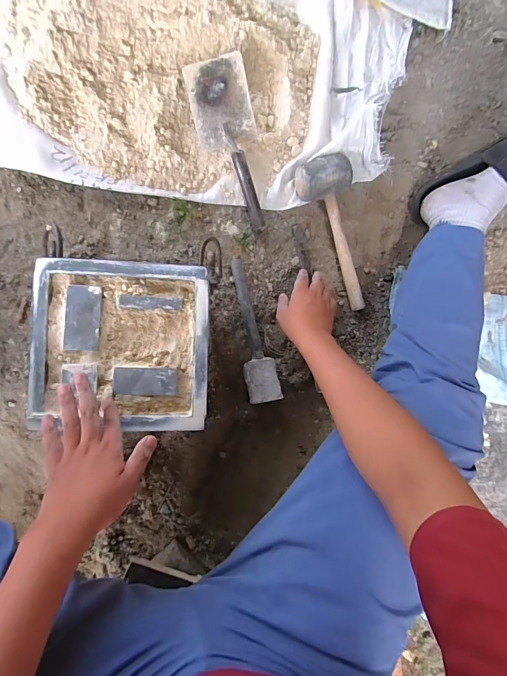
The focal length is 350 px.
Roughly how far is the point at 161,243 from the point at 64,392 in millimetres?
324

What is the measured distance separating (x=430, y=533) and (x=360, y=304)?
17.91 inches

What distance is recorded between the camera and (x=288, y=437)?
67.2 centimetres

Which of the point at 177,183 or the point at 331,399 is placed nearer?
the point at 331,399

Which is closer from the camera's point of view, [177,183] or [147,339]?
[147,339]

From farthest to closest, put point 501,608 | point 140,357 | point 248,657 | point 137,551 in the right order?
1. point 137,551
2. point 140,357
3. point 248,657
4. point 501,608

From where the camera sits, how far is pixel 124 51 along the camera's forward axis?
635 millimetres

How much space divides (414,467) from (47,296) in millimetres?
514

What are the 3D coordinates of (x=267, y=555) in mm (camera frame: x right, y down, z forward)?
(17, 269, 434)

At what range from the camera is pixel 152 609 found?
0.397 metres

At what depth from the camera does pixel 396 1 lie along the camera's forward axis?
73.1 centimetres

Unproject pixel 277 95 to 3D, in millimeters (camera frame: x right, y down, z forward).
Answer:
(47, -469, 680)

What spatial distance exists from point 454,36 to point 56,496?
1119 mm

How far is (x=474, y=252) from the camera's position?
0.599 m

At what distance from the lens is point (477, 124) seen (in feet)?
2.498

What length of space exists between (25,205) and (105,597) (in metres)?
0.611

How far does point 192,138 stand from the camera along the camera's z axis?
66.1cm

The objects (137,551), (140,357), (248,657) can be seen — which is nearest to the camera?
(248,657)

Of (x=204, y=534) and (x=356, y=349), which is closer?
(x=204, y=534)

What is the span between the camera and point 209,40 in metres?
0.644

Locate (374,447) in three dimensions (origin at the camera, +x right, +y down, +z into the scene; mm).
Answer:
(135, 122, 393)

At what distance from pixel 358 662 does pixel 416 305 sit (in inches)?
18.97

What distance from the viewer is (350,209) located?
2.383 feet
